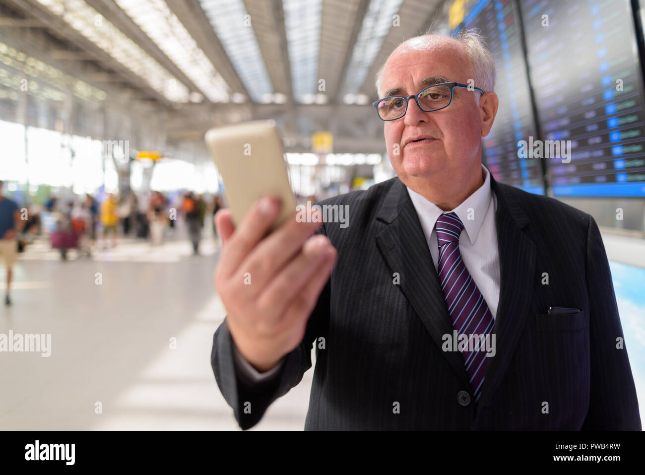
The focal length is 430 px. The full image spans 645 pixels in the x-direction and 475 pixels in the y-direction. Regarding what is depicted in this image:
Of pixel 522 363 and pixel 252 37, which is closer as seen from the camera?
pixel 522 363

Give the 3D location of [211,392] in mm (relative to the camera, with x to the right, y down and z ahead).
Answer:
(-1077, 1503, 4215)

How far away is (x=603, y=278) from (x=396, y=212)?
77 centimetres

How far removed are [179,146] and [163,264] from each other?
24018 mm

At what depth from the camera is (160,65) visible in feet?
64.3

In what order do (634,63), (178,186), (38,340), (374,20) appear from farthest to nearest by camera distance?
1. (178,186)
2. (374,20)
3. (38,340)
4. (634,63)

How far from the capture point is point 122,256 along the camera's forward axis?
13.6 m

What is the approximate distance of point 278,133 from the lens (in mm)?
692

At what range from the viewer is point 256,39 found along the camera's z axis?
1812 centimetres

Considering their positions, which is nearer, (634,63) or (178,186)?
(634,63)

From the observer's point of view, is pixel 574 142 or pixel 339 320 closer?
pixel 339 320

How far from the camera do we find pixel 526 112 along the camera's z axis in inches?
131

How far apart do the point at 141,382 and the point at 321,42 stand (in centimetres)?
1875

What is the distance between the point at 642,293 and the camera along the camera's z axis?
6.97 feet

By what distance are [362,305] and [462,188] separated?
609 mm

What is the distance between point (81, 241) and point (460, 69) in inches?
569

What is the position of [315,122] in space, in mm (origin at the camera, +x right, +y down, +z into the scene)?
(-476, -8179, 30844)

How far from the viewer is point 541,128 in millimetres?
3086

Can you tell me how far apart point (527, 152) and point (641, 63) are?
54.1 inches

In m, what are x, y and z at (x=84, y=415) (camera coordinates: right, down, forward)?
(-2.03, 1.52, 3.70)

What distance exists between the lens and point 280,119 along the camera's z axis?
95.9 ft

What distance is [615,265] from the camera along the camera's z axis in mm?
2346

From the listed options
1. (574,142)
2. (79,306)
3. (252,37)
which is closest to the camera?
(574,142)
